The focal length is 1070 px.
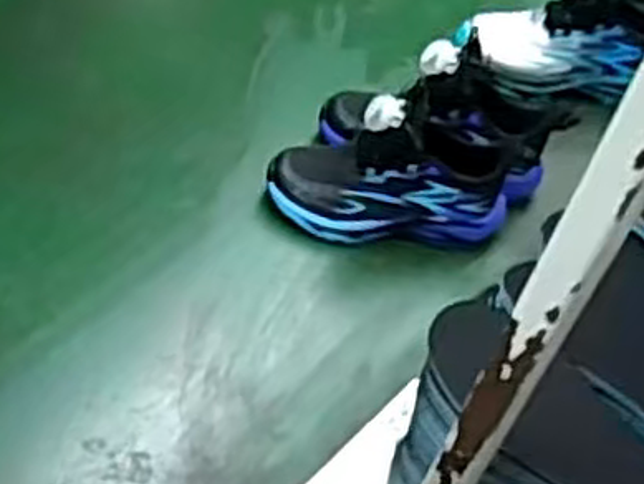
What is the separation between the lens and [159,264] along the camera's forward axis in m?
0.908

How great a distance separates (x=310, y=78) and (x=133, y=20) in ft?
0.657

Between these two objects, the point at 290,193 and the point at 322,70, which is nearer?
the point at 290,193

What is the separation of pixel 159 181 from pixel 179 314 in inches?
6.07

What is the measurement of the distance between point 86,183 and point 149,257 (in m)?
0.102

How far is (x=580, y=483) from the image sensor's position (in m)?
0.656

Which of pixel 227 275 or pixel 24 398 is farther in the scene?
pixel 227 275

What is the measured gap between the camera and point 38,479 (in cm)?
74.6

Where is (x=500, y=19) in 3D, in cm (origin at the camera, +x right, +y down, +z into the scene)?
(17.1, -21.5, 113.1)

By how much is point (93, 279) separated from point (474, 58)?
376 millimetres

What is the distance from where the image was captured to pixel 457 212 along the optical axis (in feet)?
3.104

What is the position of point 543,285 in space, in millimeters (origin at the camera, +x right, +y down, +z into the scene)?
(97, 21, 498)

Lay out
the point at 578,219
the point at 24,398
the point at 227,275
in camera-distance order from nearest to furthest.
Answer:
the point at 578,219
the point at 24,398
the point at 227,275

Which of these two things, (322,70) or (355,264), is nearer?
(355,264)

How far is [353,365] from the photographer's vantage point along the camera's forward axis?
0.870m

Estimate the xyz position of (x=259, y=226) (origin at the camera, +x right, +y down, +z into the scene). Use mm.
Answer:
(-56, -13, 954)

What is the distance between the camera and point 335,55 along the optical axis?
3.720 ft

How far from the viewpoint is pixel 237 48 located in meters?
1.126

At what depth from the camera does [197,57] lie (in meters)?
1.108

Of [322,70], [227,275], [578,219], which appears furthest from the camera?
[322,70]

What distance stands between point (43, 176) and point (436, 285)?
35.6 centimetres

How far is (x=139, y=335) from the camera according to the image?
85.1 centimetres

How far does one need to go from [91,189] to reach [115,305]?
13.2 centimetres
